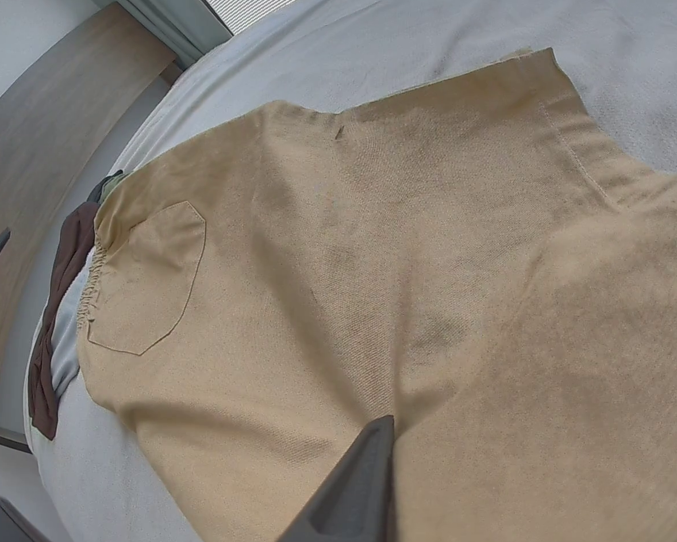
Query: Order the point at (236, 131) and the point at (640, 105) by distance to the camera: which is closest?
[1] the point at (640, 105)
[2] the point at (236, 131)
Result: 1
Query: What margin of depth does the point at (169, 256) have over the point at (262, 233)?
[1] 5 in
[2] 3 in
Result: 2
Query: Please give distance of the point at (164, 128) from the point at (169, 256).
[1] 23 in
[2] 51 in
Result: 1
